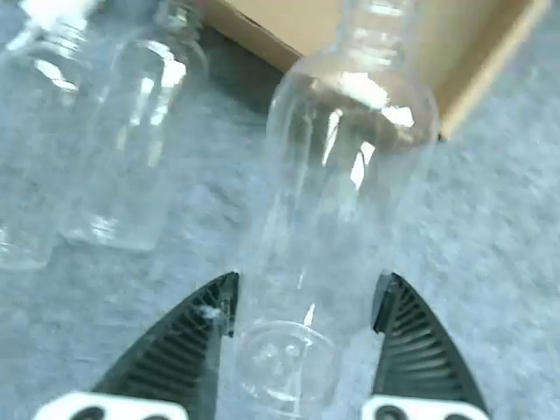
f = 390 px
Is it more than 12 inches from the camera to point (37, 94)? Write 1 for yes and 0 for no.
0
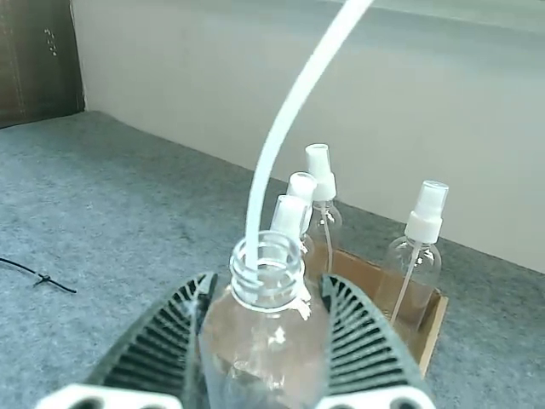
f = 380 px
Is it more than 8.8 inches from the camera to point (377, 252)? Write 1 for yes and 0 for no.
1
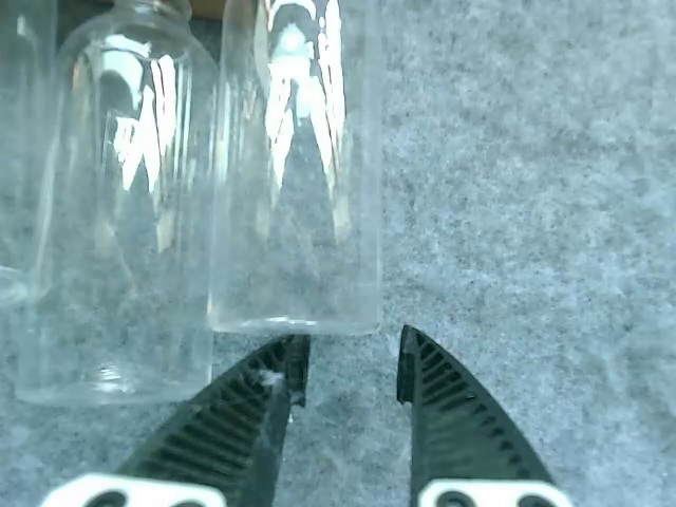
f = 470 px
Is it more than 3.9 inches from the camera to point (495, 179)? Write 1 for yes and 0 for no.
1
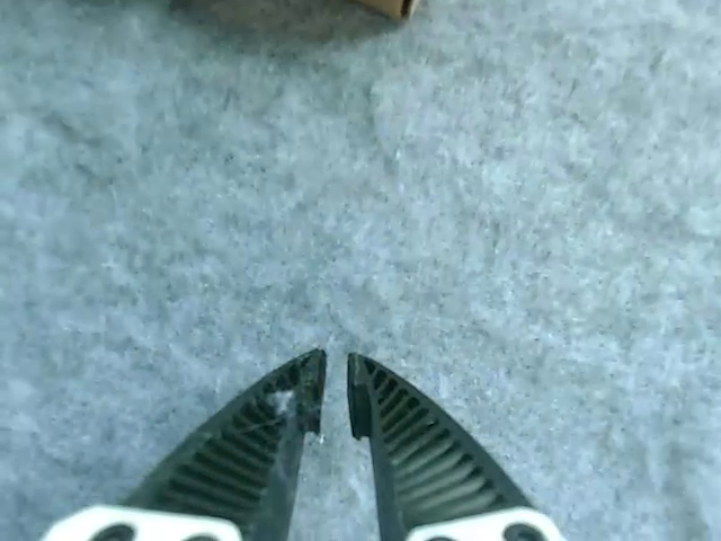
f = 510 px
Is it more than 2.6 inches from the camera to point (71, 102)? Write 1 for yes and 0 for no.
1
